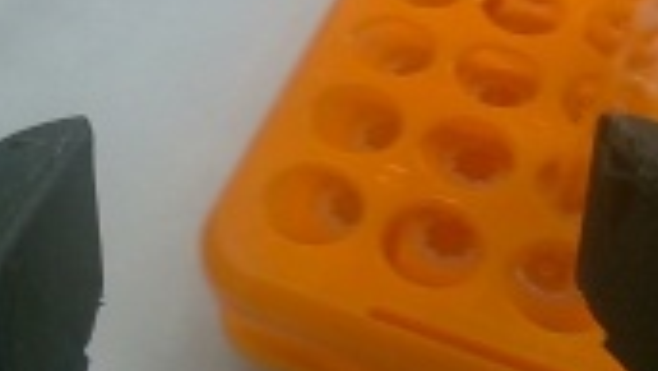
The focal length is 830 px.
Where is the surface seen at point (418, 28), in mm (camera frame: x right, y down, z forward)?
(19, -34, 182)

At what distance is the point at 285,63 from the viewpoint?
245 millimetres

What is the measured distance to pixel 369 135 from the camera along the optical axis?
0.167m

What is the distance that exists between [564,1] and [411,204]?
0.068m

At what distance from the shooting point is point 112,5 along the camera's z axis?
25.8 cm

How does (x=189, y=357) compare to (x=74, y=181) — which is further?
(x=189, y=357)

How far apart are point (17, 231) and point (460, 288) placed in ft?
0.279

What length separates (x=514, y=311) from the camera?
14.0 centimetres

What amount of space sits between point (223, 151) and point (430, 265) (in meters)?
0.092

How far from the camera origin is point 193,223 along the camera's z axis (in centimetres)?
20.9

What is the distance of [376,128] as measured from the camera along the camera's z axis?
16.7cm

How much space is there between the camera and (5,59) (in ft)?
0.798

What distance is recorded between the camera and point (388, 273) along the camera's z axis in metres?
0.144

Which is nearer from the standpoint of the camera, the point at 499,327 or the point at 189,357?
the point at 499,327

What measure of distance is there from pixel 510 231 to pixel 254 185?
47 millimetres

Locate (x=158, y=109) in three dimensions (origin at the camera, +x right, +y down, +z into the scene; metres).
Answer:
(-0.048, -0.022, 0.232)

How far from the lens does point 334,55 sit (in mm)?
176

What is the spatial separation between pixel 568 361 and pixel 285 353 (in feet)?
0.182

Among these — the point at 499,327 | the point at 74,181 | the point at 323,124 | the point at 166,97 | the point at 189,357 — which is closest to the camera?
the point at 74,181

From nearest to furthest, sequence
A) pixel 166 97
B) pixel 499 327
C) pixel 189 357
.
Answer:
1. pixel 499 327
2. pixel 189 357
3. pixel 166 97

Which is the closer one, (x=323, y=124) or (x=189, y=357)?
(x=323, y=124)

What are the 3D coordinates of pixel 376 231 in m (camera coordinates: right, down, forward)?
(0.008, 0.008, 0.149)

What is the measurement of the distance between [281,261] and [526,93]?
6.4 cm
